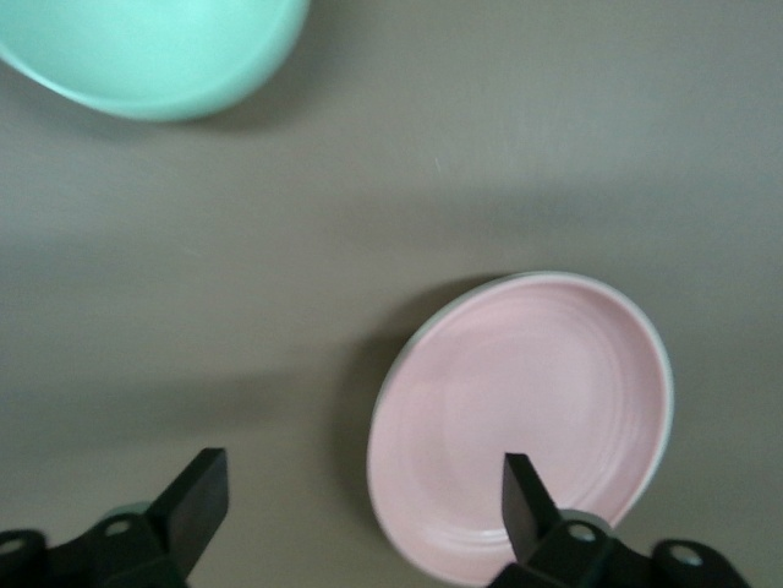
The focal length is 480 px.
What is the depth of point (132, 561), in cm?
9.5
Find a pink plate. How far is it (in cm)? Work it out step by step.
Pixel: (545, 366)
Opposite edges: (370, 486), (665, 352)
Apparent size = √((665 − 370)² + (486 − 352)²) = 324 px
Actual size ≈ 19.2 cm
Depth = focal length × actual size ÷ apparent size = 480 × 19.2 ÷ 324 = 28.4 cm
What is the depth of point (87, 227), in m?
0.240
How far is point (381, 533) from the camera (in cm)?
31.1
